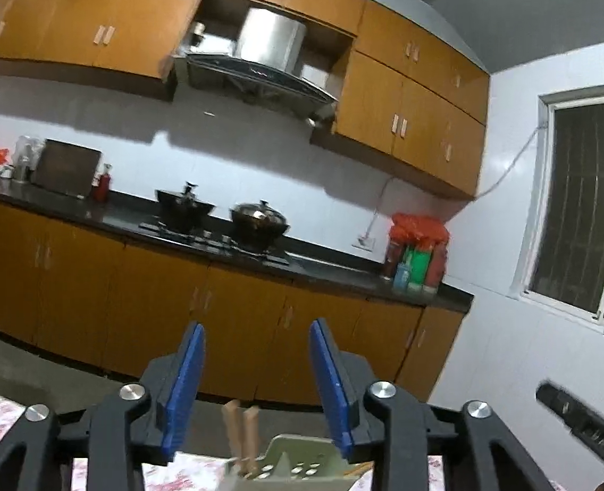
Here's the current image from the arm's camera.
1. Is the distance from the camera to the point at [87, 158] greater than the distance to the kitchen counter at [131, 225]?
Yes.
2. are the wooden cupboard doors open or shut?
shut
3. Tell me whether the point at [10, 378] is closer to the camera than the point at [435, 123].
Yes.
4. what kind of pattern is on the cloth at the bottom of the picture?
pinkish floral print on white
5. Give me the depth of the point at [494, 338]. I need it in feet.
About 5.2 feet.
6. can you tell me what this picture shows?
a kitchen with wooden cupboards, a dark counter with two pots on the stove under a range hood, and black and blue gripper fingers in the foreground near a greenish container.
